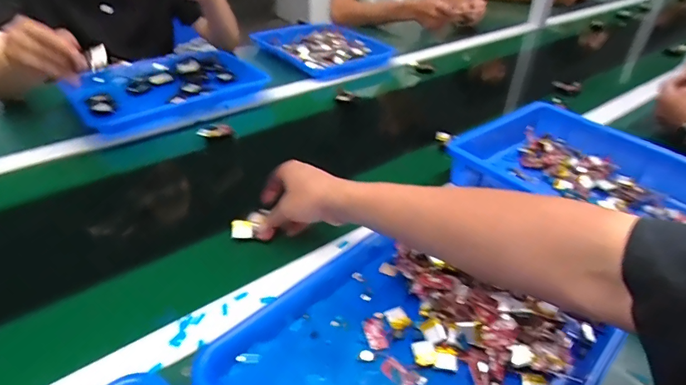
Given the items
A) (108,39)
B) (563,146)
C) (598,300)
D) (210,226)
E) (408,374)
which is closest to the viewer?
(598,300)

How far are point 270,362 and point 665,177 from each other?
0.558m

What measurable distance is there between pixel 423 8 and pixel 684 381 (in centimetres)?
101.2

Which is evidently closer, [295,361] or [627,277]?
[627,277]

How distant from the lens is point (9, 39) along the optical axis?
0.550m

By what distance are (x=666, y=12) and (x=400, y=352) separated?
2.016m

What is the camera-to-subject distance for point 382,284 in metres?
0.447

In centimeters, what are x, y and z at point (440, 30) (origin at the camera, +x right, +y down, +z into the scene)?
(27.5, -45.5, 117.6)

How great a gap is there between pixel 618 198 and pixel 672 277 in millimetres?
359

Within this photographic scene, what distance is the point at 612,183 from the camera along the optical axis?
22.70 inches

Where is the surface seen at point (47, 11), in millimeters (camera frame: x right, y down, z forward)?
(-601, -369, 850)

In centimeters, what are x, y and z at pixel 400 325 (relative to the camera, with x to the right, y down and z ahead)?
(5.5, 12.8, 40.1)

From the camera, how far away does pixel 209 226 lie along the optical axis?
1.250 metres

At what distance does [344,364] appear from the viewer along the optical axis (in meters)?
0.372

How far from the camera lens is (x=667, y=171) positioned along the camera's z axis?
1.835 ft

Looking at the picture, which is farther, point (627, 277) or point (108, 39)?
point (108, 39)

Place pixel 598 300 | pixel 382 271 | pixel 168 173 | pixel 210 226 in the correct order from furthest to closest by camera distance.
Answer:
pixel 210 226
pixel 168 173
pixel 382 271
pixel 598 300

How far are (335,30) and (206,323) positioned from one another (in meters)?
0.851

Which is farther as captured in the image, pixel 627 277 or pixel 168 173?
pixel 168 173

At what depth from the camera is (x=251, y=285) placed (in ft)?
1.460

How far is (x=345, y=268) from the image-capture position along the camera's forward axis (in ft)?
1.511

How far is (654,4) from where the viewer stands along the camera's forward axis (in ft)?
4.979

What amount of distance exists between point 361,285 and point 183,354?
183 mm
